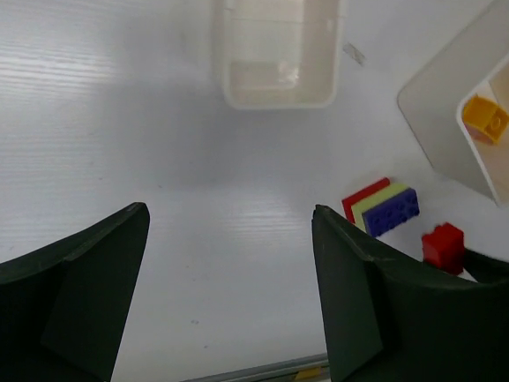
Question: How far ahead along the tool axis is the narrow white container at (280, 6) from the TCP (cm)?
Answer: 23.4 centimeters.

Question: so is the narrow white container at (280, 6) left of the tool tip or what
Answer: Nope.

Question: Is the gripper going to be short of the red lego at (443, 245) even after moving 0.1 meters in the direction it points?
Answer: Nope.

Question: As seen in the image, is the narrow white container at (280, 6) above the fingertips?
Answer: Yep.

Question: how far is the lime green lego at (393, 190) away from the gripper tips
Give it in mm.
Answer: 291 millimeters.

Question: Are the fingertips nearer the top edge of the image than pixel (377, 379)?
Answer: Yep.

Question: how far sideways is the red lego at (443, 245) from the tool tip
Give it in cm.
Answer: Right: 20.0 centimeters.

